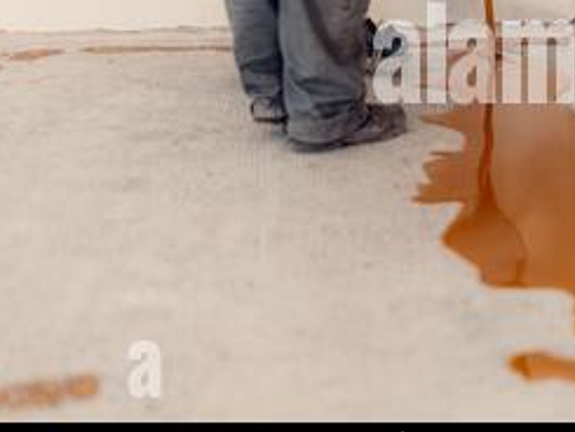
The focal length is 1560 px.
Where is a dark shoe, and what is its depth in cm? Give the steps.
Location: (367, 132)
Edge pixels: (299, 151), (407, 118)
Apparent size = √((407 − 299)² + (151 − 118)²) = 113 px
Real size ≈ 24.7 cm
Distance = focal length × real size ÷ apparent size = 1560 × 24.7 ÷ 113 = 341.0 cm
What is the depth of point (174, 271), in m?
2.75
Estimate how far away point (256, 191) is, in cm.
308.0
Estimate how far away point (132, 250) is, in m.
2.82
